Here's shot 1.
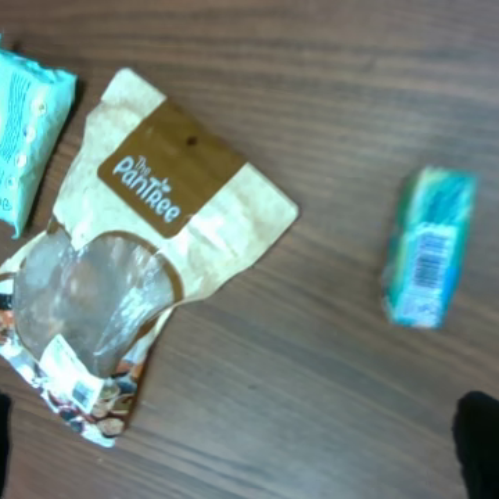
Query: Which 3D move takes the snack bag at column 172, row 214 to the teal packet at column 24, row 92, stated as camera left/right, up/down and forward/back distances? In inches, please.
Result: 4.1 to the left / 3.3 up / 1.3 forward
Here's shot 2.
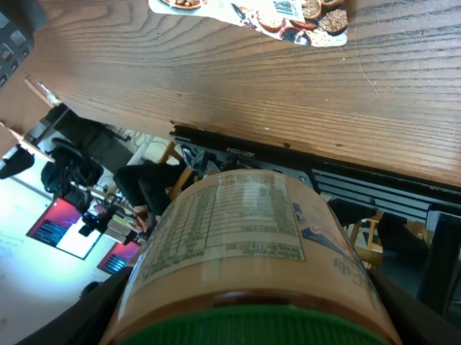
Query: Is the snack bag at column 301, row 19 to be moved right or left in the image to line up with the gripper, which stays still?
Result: left
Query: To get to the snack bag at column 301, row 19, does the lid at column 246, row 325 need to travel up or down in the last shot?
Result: up
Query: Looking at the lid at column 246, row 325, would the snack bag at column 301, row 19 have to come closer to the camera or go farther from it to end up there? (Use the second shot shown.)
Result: closer
